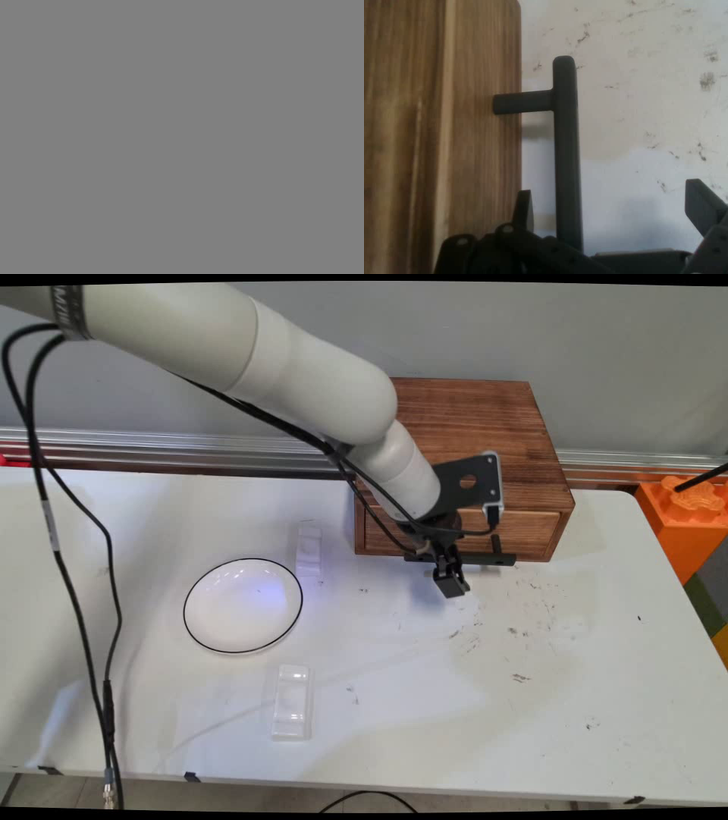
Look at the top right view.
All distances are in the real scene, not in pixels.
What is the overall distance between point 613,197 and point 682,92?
9.2 cm

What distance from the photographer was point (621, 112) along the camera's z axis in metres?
0.267

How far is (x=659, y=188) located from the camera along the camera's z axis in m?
0.251

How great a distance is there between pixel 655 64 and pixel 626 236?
130mm

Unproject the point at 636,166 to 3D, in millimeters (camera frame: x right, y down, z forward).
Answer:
(67, 22, 257)

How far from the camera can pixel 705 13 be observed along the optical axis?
265 mm

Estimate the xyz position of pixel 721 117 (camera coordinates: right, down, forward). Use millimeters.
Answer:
(125, -14, 249)

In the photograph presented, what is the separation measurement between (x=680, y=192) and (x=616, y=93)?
0.284 ft

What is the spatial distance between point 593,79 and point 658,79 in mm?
49

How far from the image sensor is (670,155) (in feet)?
0.830

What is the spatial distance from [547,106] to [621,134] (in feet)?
0.238

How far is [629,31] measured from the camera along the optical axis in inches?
10.93

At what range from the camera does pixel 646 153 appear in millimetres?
257

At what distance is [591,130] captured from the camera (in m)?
0.270

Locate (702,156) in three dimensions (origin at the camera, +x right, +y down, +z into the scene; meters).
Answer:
(0.110, 0.013, 0.248)

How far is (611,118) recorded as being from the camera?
0.268 metres

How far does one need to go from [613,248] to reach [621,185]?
45mm

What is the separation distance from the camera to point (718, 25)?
26.1 centimetres
